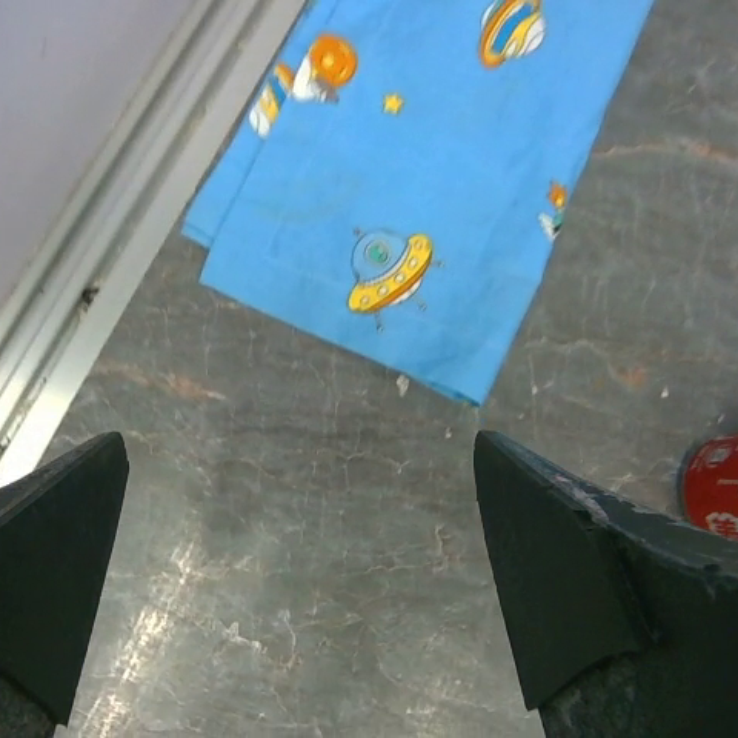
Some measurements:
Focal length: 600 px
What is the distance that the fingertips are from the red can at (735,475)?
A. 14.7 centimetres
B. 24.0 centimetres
B.
